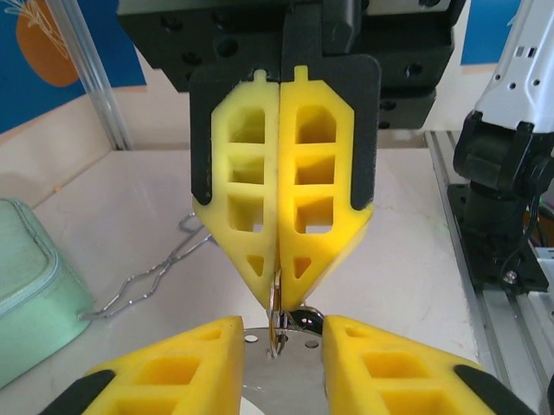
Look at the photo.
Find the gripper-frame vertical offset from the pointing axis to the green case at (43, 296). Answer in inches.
Down by 5.8 inches.
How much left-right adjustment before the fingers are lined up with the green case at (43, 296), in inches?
Left by 9.1 inches.
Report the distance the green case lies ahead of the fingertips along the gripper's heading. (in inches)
Approximately 7.3 inches.
